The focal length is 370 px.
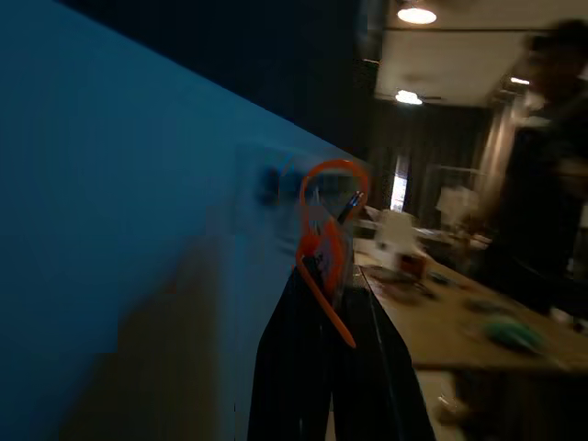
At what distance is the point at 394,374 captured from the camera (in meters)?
0.07

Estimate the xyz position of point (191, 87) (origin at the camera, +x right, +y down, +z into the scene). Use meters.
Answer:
(-0.033, -0.043, 0.118)

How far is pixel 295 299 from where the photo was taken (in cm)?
7.7

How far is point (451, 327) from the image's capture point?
88.5 cm

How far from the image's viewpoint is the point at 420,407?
6.4 cm

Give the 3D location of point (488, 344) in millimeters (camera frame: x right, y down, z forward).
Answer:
(456, 289, 852)

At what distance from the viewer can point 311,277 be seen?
0.270 ft

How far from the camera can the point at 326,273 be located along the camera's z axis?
8.4cm

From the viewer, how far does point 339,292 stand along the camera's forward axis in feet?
0.27

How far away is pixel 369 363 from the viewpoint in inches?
2.73

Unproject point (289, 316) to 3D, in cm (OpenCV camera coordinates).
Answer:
(-0.1, 1.9, 7.5)

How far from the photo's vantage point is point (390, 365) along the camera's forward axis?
0.225 feet
